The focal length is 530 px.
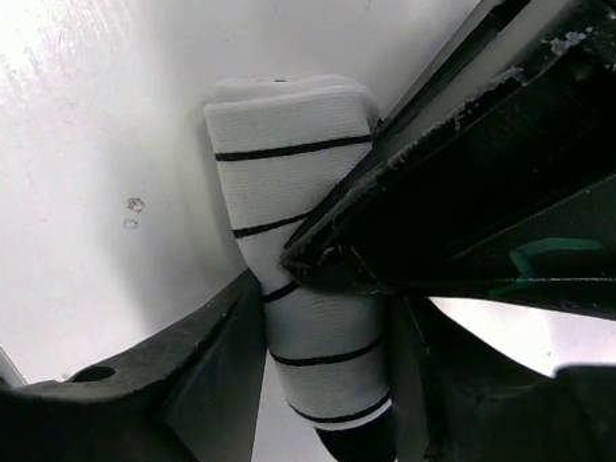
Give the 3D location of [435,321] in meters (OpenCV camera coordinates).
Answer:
(0.024, 0.017, 0.098)

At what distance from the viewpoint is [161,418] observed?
0.066 m

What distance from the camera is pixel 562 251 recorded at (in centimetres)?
10.0

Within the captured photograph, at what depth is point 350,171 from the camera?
0.122 m

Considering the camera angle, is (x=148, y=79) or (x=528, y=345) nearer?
(x=148, y=79)

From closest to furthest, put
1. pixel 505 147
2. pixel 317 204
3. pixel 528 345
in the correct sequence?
pixel 505 147
pixel 317 204
pixel 528 345

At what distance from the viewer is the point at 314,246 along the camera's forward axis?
0.377 ft

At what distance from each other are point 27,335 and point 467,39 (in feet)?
0.424

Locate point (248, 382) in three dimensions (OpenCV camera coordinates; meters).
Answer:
(-0.013, 0.032, 0.116)

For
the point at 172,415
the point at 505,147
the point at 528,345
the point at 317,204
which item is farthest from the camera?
the point at 528,345

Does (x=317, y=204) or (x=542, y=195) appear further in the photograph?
(x=317, y=204)

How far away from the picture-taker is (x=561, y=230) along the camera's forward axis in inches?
3.82

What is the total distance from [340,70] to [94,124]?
0.205 ft

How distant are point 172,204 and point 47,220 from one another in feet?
0.096

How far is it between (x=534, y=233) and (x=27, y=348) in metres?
0.127

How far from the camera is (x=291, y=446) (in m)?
0.179

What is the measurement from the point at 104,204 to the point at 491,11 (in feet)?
0.333

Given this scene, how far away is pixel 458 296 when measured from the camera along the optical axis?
0.364 ft

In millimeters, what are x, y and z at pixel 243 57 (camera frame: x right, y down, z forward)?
(-16, -43, 131)

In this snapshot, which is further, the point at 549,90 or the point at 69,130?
the point at 69,130

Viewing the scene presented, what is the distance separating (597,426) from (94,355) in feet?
0.459

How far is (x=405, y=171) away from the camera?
0.312 ft

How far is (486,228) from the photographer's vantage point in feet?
0.328
